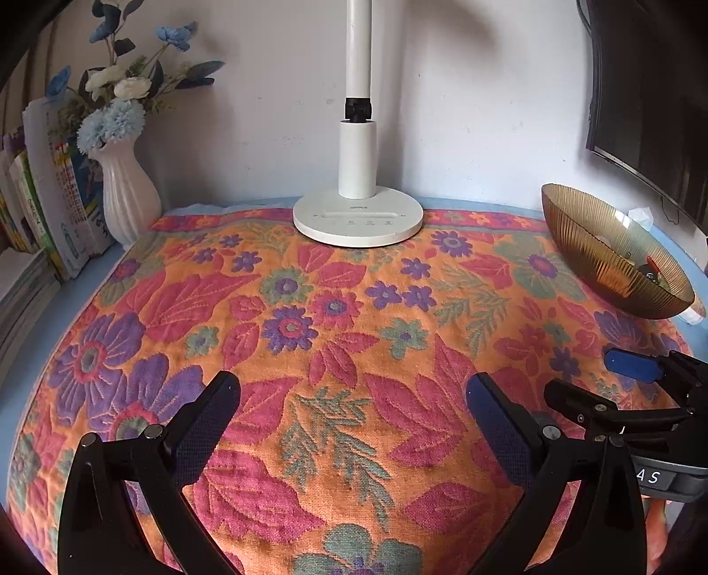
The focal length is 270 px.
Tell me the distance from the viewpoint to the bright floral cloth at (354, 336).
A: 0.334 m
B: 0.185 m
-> B
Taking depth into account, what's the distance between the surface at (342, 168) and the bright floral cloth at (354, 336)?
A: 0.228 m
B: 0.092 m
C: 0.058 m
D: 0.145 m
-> A
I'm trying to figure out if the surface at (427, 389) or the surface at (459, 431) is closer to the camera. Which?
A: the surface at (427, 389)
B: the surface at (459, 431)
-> B
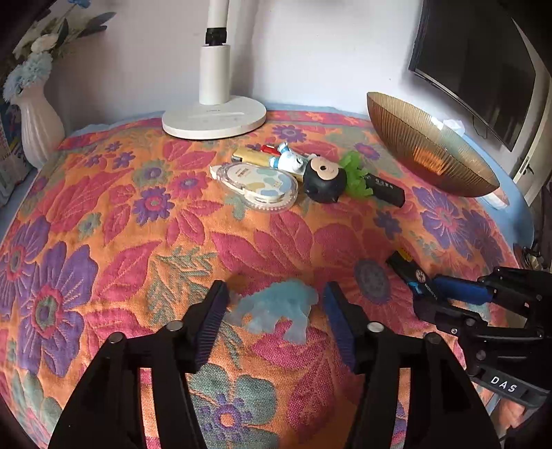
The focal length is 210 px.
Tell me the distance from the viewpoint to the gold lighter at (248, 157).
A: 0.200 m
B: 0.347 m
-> A
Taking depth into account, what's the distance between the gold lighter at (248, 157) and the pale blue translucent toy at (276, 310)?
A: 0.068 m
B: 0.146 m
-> B
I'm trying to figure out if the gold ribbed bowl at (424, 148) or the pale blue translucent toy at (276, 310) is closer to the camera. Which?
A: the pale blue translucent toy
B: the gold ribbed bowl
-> A
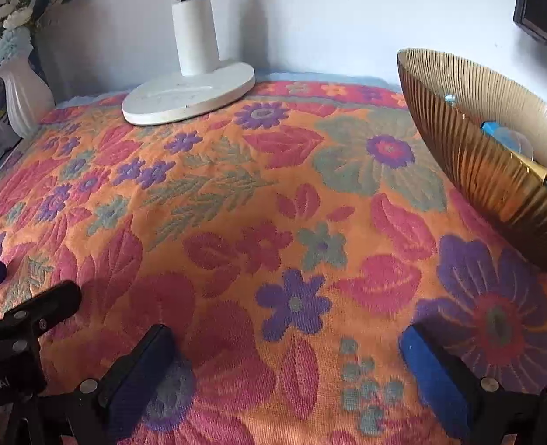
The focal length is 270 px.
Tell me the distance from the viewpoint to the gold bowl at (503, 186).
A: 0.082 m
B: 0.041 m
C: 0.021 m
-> A
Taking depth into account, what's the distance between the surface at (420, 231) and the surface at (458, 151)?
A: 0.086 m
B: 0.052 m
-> B
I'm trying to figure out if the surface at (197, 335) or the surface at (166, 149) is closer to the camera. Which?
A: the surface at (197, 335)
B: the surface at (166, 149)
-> A
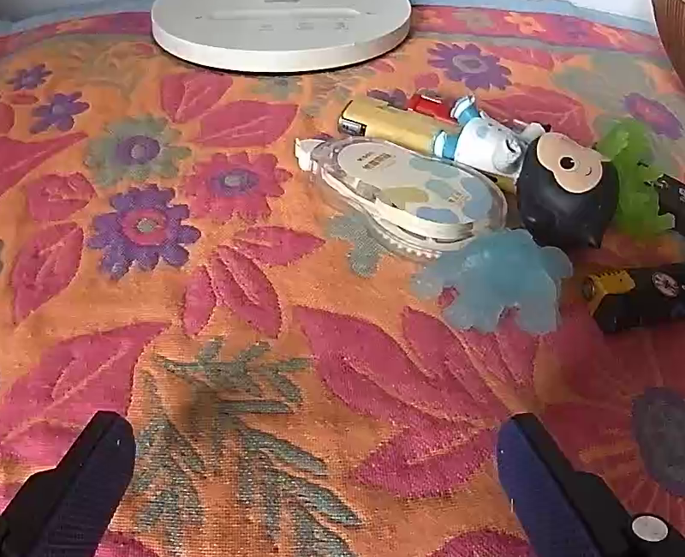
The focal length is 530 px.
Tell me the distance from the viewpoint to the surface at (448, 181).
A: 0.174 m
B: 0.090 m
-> A
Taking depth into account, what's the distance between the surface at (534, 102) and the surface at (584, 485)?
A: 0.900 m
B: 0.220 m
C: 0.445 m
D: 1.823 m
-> B
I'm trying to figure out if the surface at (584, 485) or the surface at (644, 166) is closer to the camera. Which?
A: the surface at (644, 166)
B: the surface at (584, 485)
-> B
